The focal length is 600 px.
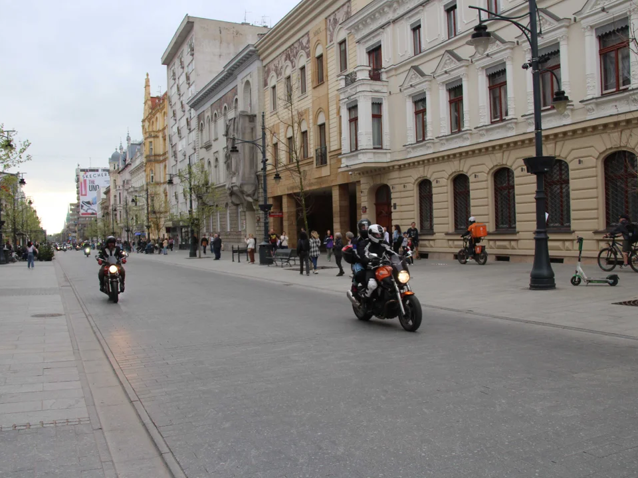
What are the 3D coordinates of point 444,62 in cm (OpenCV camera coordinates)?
(533, -750, 2536)

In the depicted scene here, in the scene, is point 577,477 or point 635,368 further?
point 635,368

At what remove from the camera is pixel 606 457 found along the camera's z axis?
384 centimetres

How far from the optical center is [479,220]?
79.2ft

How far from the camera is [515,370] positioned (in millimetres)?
6248

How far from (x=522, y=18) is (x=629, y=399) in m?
19.6

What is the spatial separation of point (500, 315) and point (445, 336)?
7.95 feet

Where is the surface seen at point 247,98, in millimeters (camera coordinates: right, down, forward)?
(-5655, -11120, 47215)

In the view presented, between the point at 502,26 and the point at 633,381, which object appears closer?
the point at 633,381

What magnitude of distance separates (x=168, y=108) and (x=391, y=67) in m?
52.2

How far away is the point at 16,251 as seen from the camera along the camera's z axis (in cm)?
4628

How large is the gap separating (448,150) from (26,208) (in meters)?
54.7

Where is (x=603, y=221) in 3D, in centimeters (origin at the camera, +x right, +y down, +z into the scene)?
(913, -57, 1929)

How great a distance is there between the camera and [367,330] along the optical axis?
9.14 m

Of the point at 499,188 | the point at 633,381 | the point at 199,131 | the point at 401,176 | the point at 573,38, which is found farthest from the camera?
the point at 199,131

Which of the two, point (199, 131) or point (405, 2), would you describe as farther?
point (199, 131)

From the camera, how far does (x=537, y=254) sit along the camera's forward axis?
45.1ft

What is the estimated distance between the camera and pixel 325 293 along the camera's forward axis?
1555cm

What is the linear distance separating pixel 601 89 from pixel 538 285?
8.81 meters

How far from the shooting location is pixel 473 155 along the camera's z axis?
24235mm

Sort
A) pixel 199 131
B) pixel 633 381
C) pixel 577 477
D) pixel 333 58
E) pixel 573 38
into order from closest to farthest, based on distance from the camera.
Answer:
pixel 577 477, pixel 633 381, pixel 573 38, pixel 333 58, pixel 199 131

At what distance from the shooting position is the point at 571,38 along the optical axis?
19823 mm

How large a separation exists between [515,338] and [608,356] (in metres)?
1.45
